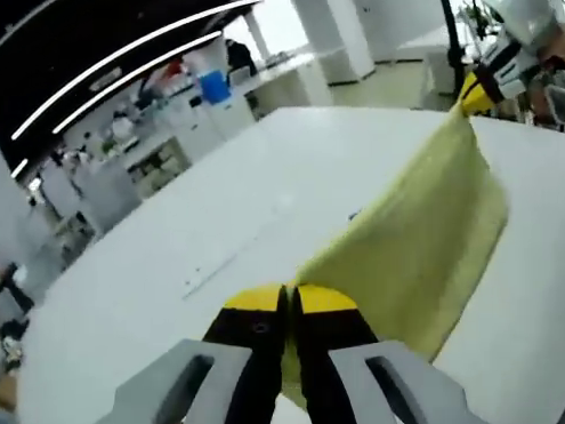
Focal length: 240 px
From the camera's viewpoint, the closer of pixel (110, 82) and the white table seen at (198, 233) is the white table seen at (198, 233).
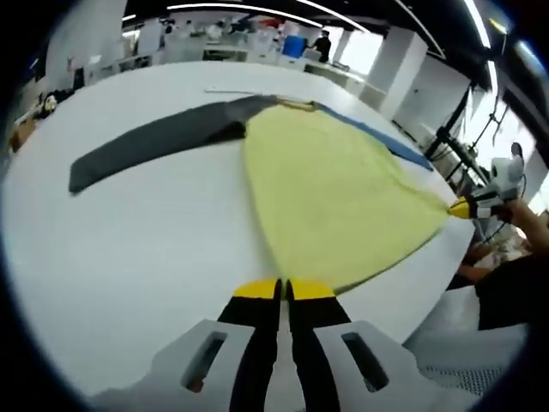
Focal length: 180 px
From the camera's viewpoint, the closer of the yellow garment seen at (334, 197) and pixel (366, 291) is pixel (366, 291).
